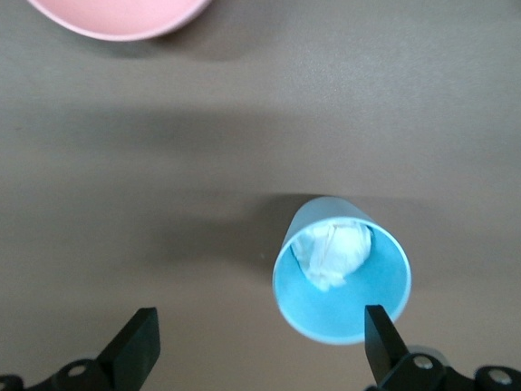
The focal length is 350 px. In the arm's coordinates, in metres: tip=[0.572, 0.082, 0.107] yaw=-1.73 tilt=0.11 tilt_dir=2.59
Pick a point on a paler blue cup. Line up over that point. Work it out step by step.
Paler blue cup: at (329, 317)
Going straight down, the gripper lands at: (276, 229)
Gap right in the picture: about 0.035 m
Gap up in the picture: about -0.036 m
Picture right, in the arm's axes = (cos(yaw), sin(yaw)) = (cos(-1.73), sin(-1.73)) = (-0.159, -0.987)
Picture up, in the arm's axes = (-sin(yaw), cos(yaw)) = (0.987, -0.159)
Move = gap right * picture right + gap up * picture up = 0.035 * (-0.159, -0.987) + (-0.036) * (0.987, -0.159) = (-0.041, -0.029) m
New position = tip + move = (0.572, 0.082) + (-0.041, -0.029) = (0.531, 0.053) m
Length of the move = sqrt((-0.041)^2 + (-0.029)^2) = 0.050 m
Lined up before moving (within 0.02 m)? 0.050 >= 0.02, so no
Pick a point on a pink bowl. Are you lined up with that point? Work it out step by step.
Pink bowl: at (111, 2)
Going straight down, the gripper lands at: (276, 229)
Gap right in the picture: about -0.104 m
Gap up in the picture: about 0.163 m
Picture right, in the arm's axes = (cos(yaw), sin(yaw)) = (cos(-1.73), sin(-1.73)) = (-0.159, -0.987)
Picture up, in the arm's axes = (-sin(yaw), cos(yaw)) = (0.987, -0.159)
Move = gap right * picture right + gap up * picture up = -0.104 * (-0.159, -0.987) + 0.163 * (0.987, -0.159) = (0.177, 0.077) m
New position = tip + move = (0.572, 0.082) + (0.177, 0.077) = (0.749, 0.159) m
Length of the move = sqrt(0.177^2 + 0.077^2) = 0.193 m
Lined up (within 0.02 m)? 0.193 >= 0.02, so no
